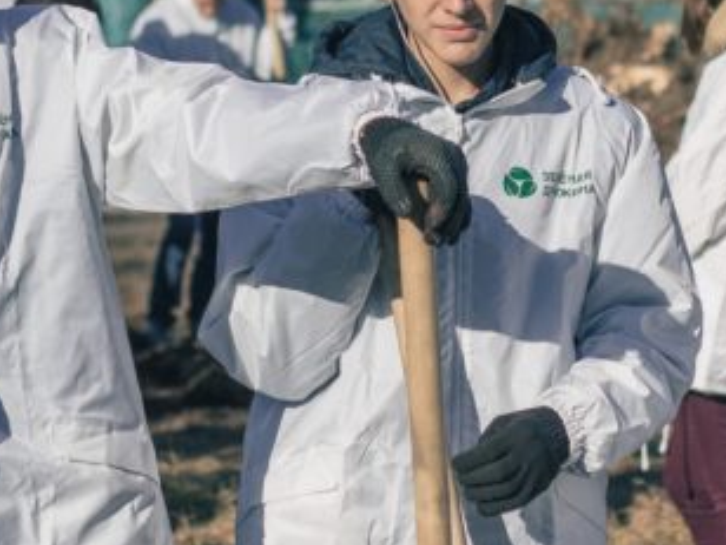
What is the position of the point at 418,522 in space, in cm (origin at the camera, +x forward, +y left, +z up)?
(337, -7, -33)

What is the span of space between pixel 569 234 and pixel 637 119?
249mm

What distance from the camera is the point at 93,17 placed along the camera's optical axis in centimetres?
369

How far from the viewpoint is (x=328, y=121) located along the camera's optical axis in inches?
130

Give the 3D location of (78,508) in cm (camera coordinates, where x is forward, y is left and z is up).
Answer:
(345, 38, -31)

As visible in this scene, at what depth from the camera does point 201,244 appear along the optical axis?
35.0ft

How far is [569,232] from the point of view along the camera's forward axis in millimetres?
3682

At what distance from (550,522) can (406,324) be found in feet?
1.41

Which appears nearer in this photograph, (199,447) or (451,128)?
(451,128)

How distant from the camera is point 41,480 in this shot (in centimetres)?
343

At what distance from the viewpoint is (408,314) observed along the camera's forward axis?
11.1 ft

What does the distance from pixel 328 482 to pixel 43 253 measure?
523mm

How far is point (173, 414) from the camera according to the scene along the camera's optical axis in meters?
10.0

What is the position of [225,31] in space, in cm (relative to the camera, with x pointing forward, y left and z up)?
(1184, 64, 111)

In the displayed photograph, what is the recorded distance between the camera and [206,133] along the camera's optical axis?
134 inches

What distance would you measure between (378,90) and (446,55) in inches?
10.2

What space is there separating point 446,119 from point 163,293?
25.2ft

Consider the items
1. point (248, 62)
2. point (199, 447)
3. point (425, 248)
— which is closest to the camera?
point (425, 248)

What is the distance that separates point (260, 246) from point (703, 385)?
8.51 ft

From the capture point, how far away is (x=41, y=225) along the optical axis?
11.4ft

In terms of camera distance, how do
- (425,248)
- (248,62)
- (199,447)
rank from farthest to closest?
1. (248,62)
2. (199,447)
3. (425,248)

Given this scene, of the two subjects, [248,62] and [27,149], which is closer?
[27,149]

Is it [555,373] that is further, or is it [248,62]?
[248,62]
